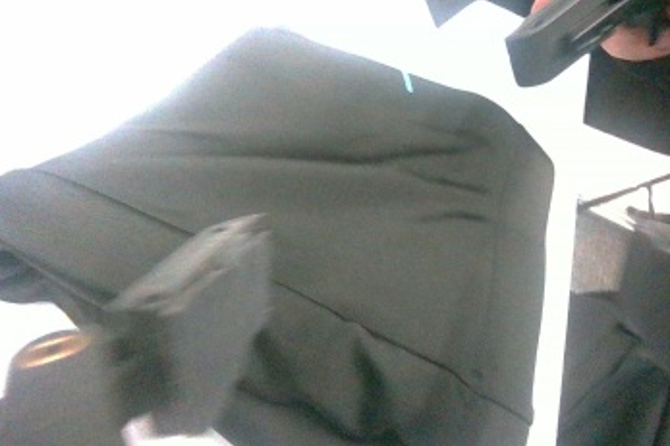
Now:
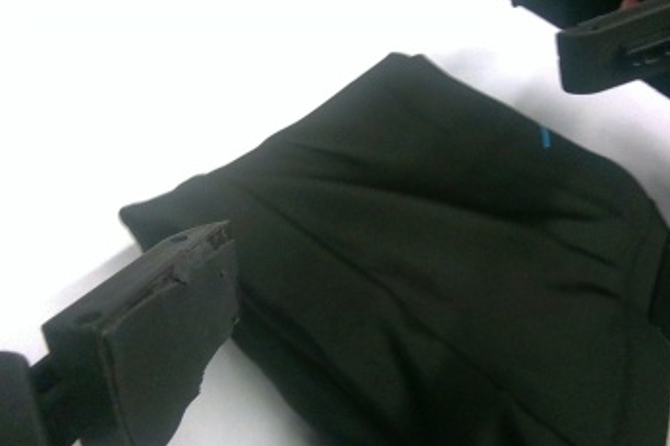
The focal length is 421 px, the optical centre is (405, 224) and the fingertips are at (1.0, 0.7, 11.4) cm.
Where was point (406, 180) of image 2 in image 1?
[258, 144]
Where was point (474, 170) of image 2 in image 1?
[335, 125]
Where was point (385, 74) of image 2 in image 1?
[242, 48]
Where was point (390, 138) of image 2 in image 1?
[248, 108]
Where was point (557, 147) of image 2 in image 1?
[420, 90]
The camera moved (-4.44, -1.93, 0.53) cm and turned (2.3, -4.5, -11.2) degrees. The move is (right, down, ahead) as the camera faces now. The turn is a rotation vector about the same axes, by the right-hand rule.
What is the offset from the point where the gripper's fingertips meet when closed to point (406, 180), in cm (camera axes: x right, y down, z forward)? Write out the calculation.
Same point in image 1: (258, 144)
Lens distortion: small
Without the rotation = (258, 144) rotated by (-2.3, 4.5, 11.2) degrees = (311, 140)
Parallax in x = 311 - 406 = -95 px
Pixels from centre = 311 - 405 = -94 px
Depth = (focal length * move right - pixels from centre * move ahead) / parallax = (421 * (-4.44) - (-94) * 0.53) / (-95) = (-1869.24 - (-49.82)) / (-95) = -1819.42 / (-95) = 19.2 cm
Right of the camera = (x - centre x) * depth / focal length = (406 - 405) * 19.2 / 421 = 0.0 cm
Down from the camera = (y - centre y) * depth / focal length = (180 - 224) * 19.2 / 421 = -2.0 cm
From the fingertips = (right, down, depth) - fingertips = (0.0, -2.0, 19.2) - (1.0, 0.7, 11.4) = (-1.0, -2.7, 7.8) cm
Between the fingers? no
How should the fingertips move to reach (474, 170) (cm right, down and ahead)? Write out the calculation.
Same point in image 1: (335, 125)
Lens distortion: small
Without the rotation = (335, 125) rotated by (-2.3, 4.5, 11.2) degrees = (387, 135)
Parallax in x = 387 - 474 = -87 px
Pixels from centre = 387 - 405 = -18 px
Depth = (focal length * move right - pixels from centre * move ahead) / parallax = (421 * (-4.44) - (-18) * 0.53) / (-87) = (-1869.24 - (-9.54)) / (-87) = -1859.7 / (-87) = 21.4 cm
Right of the camera = (x - centre x) * depth / focal length = (474 - 405) * 21.4 / 421 = 3.5 cm
Down from the camera = (y - centre y) * depth / focal length = (170 - 224) * 21.4 / 421 = -2.7 cm
From the fingertips = (right, down, depth) - fingertips = (3.5, -2.7, 21.4) - (1.0, 0.7, 11.4) = (2.5, -3.4, 10.0) cm
Between the fingers? no
